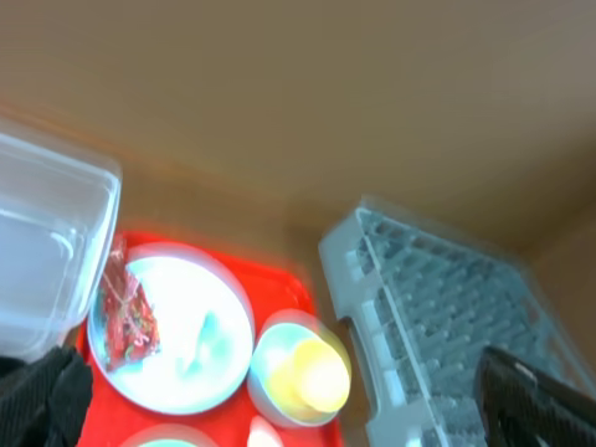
[request] Which way to the plate at pixel (195, 293) from the tool tip, left or right?
(A) right (B) left
[reply] B
